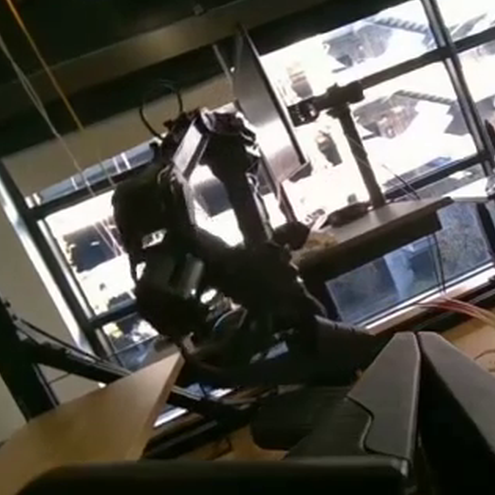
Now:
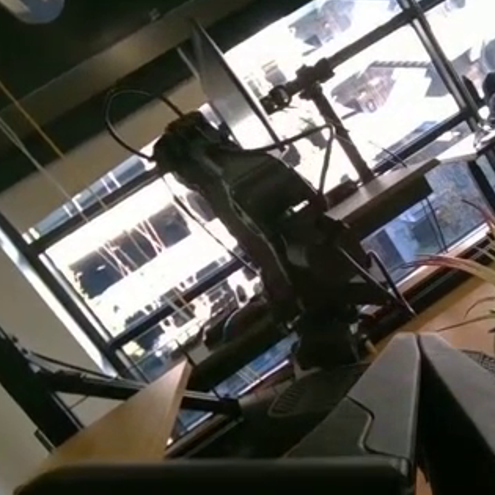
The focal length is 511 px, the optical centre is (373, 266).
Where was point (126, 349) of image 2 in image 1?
[105, 329]
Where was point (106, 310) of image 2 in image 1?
[92, 286]
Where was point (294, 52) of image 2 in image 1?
[325, 68]
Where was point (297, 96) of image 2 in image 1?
[325, 112]
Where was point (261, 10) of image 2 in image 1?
[300, 23]
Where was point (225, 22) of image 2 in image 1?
[263, 28]
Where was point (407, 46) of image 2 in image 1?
[436, 81]
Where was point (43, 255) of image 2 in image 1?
[42, 221]
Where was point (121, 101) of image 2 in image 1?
[149, 85]
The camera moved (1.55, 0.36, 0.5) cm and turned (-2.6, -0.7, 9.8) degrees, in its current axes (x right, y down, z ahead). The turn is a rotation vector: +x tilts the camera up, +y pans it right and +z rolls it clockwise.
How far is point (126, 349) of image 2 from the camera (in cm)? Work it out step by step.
Same point in image 1: (105, 329)
Lens distortion: small
Without the rotation = (105, 329) rotated by (2.6, 0.7, -9.8) degrees = (127, 349)
Shift in x = 127 - 126 = 1 px, too small to triangulate
Depth by eye ≈ 349.3 cm
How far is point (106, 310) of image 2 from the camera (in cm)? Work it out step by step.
Same point in image 1: (92, 286)
Lens distortion: small
Without the rotation = (92, 286) rotated by (2.6, 0.7, -9.8) degrees = (106, 309)
Shift in y = 309 - 310 = -1 px, too small to triangulate
Depth by eye ≈ 347.4 cm
